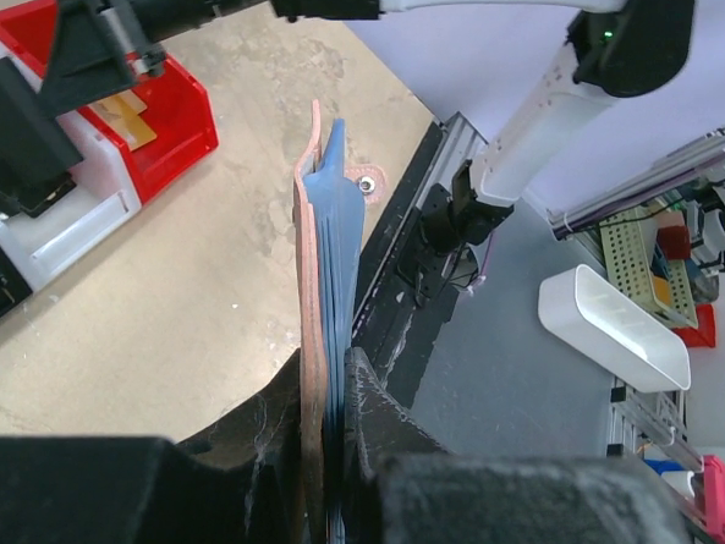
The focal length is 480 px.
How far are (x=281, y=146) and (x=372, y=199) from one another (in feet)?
0.488

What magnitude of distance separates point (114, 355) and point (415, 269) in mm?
396

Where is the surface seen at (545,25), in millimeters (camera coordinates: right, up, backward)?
(278, 375, -723)

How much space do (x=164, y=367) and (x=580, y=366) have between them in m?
0.697

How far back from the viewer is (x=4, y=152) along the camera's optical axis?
39.5 centimetres

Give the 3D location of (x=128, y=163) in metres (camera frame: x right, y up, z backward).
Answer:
(-0.209, 0.097, -0.422)

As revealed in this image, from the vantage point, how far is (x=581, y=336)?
79.0cm

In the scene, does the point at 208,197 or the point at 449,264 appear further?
the point at 449,264

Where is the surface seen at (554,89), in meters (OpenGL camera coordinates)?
(0.180, 0.171, -0.448)

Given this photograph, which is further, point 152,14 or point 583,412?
point 583,412

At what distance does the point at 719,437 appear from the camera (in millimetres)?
2474

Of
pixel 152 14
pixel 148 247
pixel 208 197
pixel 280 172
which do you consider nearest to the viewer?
pixel 152 14

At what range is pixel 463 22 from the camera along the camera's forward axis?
2.502 feet

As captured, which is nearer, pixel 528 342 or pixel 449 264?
pixel 449 264

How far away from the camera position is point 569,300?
2.491 ft

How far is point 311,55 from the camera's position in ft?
2.340

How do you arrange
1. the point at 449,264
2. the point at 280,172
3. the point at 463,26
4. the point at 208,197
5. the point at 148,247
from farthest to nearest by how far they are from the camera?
the point at 463,26 → the point at 449,264 → the point at 280,172 → the point at 208,197 → the point at 148,247

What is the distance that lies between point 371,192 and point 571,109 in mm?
304

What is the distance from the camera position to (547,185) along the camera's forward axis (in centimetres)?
92.1

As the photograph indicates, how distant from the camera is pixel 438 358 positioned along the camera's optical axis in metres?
0.641

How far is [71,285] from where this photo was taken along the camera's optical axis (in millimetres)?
420

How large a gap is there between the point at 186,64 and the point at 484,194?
0.395 metres

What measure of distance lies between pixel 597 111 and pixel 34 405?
555mm
